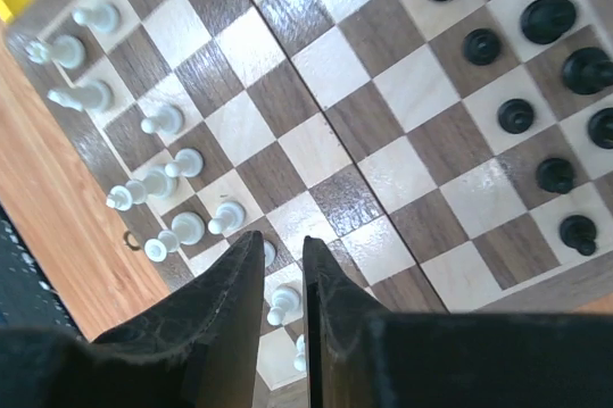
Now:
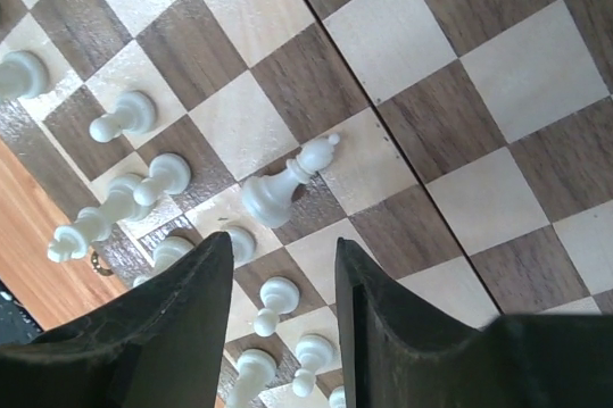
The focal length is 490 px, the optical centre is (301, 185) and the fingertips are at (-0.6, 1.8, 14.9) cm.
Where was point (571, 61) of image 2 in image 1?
[436, 79]
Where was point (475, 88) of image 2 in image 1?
[383, 97]
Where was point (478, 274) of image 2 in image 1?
[395, 227]
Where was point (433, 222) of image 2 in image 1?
[364, 191]
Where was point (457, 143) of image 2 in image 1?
[375, 135]
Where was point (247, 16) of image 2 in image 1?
[245, 56]
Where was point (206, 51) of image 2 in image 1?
[218, 78]
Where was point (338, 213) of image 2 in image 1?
[302, 187]
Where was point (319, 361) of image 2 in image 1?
[288, 304]
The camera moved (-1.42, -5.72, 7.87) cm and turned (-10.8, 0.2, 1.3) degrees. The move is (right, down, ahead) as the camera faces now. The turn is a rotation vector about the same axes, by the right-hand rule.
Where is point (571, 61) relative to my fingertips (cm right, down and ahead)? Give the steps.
In image 1: (436, 79)
Lens distortion: small
Without the rotation = (436, 79) rotated by (10.8, -0.2, -1.3) degrees = (439, -26)
Parallax in x = 439 − 571 = -132 px
Pixels from centre = 439 − 301 = 138 px
Depth = (focal length × move right − pixels from centre × move ahead) ÷ parallax = (490 × (-1.42) − 138 × 7.87) ÷ (-132) = (-695.8 − 1086.06) ÷ (-132) = -1781.86 ÷ (-132) = 13.5 cm
Right of the camera = (x − centre x) × depth ÷ focal length = (571 − 301) × 13.5 ÷ 490 = 7.4 cm
Down from the camera = (y − centre y) × depth ÷ focal length = (61 − 185) × 13.5 ÷ 490 = -3.4 cm
From the fingertips = (right, down, depth) − fingertips = (7.4, -3.4, 13.5) − (-0.6, 1.8, 14.9) = (8.0, -5.2, -1.4) cm
Would closing now pinch that exact spot? no
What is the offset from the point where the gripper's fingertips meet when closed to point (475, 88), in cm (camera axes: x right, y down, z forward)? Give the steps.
In image 1: (383, 97)
Lens distortion: small
Without the rotation = (383, 97) rotated by (10.8, -0.2, -1.3) degrees = (382, -5)
Parallax in x = 382 − 475 = -93 px
Pixels from centre = 382 − 301 = 81 px
Depth = (focal length × move right − pixels from centre × move ahead) ÷ parallax = (490 × (-1.42) − 81 × 7.87) ÷ (-93) = (-695.8 − 637.47) ÷ (-93) = -1333.27 ÷ (-93) = 14.3 cm
Right of the camera = (x − centre x) × depth ÷ focal length = (475 − 301) × 14.3 ÷ 490 = 5.1 cm
Down from the camera = (y − centre y) × depth ÷ focal length = (88 − 185) × 14.3 ÷ 490 = -2.8 cm
From the fingertips = (right, down, depth) − fingertips = (5.1, -2.8, 14.3) − (-0.6, 1.8, 14.9) = (5.7, -4.6, -0.6) cm
Would closing now pinch that exact spot? no
